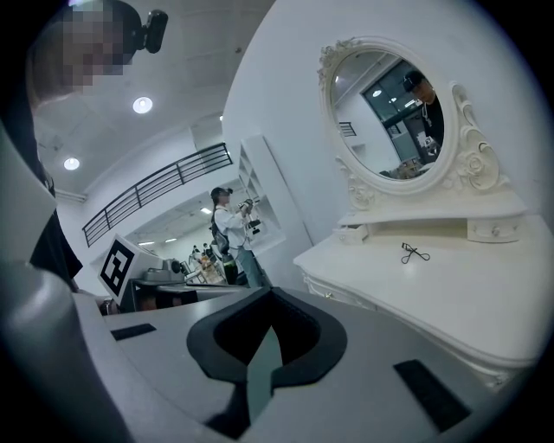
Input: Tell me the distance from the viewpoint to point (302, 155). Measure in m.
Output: About 0.912 metres from the camera.
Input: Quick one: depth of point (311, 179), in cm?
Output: Point (311, 179) sits about 95.9 centimetres away.
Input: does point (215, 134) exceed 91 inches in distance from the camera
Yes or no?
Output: yes
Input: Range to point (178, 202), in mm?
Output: I'd estimate 2993 millimetres.
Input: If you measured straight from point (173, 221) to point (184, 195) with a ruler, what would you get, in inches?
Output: Roughly 55.0 inches.
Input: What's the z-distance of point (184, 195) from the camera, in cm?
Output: Somewhere near 304.3 centimetres.
